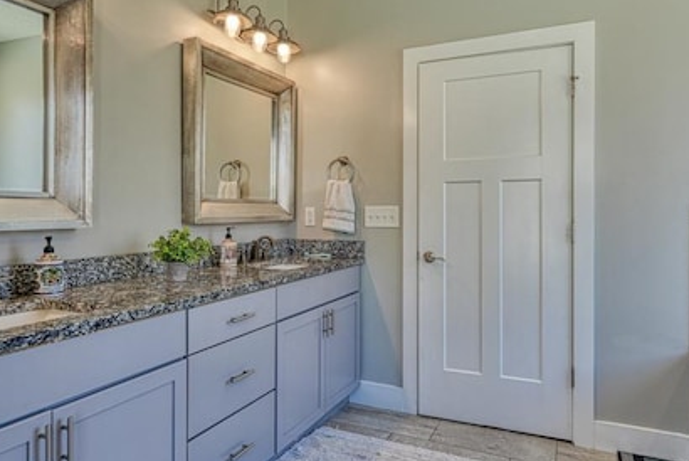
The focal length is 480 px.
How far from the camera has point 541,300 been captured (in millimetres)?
2411

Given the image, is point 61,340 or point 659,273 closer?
point 61,340

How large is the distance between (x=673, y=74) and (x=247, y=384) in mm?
2297

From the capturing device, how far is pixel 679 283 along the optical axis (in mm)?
2167

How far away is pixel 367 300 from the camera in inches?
112

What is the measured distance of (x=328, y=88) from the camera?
9.44 feet

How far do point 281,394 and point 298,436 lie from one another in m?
0.28

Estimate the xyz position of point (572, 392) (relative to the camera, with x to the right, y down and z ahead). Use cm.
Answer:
(112, 79, 237)

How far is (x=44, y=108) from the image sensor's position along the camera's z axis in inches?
67.2

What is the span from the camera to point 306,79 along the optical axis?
9.62ft

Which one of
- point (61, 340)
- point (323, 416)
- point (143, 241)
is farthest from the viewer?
point (323, 416)

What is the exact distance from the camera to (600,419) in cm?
233

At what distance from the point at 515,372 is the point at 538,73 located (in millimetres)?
1533

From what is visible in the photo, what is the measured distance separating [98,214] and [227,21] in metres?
1.16

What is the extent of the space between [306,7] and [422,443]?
2575 mm

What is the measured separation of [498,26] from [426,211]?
1.05 meters

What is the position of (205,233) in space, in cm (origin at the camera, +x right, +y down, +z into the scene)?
(-69, 1, 241)

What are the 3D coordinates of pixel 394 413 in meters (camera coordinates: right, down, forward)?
(0.28, 1.03, 2.77)

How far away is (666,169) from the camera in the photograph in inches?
85.0

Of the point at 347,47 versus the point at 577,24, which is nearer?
the point at 577,24

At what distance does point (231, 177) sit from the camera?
2.53 meters

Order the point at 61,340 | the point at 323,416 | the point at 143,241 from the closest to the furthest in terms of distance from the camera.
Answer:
the point at 61,340
the point at 143,241
the point at 323,416
